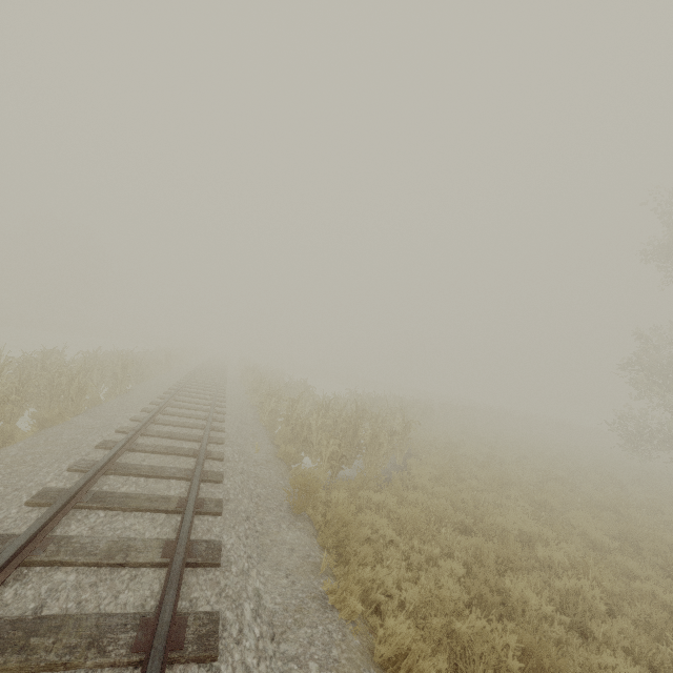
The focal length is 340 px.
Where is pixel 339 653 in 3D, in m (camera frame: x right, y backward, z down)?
(0.03, -3.31, 3.12)

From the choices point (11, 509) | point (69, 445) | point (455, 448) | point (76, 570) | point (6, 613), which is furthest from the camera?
point (455, 448)

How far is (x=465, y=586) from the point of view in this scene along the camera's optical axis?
509 cm

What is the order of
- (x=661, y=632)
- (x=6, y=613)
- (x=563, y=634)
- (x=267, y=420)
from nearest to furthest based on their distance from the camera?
(x=6, y=613) → (x=563, y=634) → (x=661, y=632) → (x=267, y=420)

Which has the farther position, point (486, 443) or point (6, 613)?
point (486, 443)

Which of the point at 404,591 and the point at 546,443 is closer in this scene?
the point at 404,591

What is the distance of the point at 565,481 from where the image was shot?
1306cm

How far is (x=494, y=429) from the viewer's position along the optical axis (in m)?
27.8

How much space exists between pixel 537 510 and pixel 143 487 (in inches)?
399

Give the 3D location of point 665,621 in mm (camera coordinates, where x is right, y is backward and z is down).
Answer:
(5360, -5488, 4656)

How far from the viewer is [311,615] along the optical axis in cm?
373

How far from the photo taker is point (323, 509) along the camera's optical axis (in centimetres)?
675

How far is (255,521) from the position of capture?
18.0ft

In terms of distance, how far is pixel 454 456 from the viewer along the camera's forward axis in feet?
42.7

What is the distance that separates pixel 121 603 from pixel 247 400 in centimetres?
1446

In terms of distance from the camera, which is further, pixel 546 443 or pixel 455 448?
pixel 546 443

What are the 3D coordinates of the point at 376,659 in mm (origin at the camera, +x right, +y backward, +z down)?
(424, -3521, 3384)

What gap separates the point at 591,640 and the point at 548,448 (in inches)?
816

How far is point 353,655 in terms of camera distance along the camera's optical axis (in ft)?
11.0

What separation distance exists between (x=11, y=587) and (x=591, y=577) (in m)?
8.06
